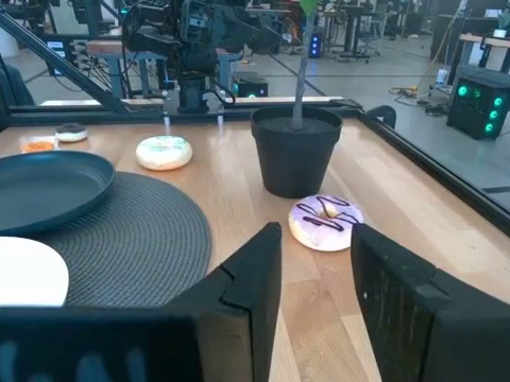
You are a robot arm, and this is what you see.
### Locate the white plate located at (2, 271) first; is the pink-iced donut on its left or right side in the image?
Right.

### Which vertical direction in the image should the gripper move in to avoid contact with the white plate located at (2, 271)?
Up.

